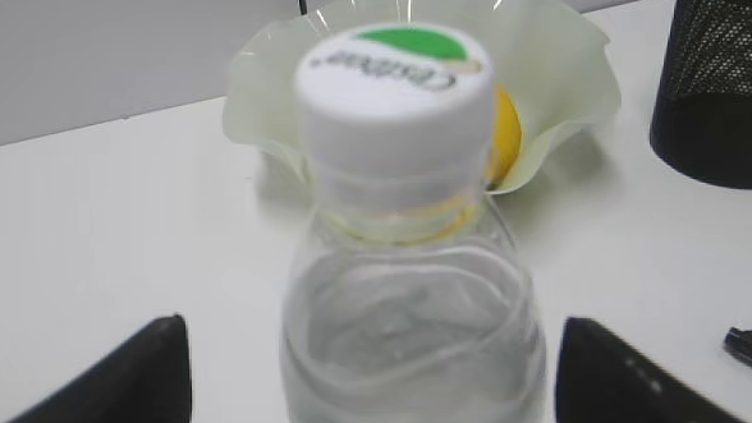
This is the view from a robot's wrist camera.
Query: Sideways move to line up with the black pen, please. Use a full sentence.
Result: Measured left/right from the fingertips, the black pen sits 14 cm right.
Query: Looking through the gripper camera, what's the vertical distance between the gripper's aim line and the bottle? Use a full sentence.
Result: The gripper's vertical error to the bottle, expressed in its own frame, is 1 cm up.
Query: From fingertips to the pen holder at 709,113, what's the distance? Reply in plain English.
Result: Straight-line range from the fingertips to the pen holder at 709,113: 26 cm.
Query: Looking down the gripper's axis, how far ahead of the tips is the black pen? Use a full sentence.
Result: The along-axis distance from the fingertips to the black pen works out to 11 cm.
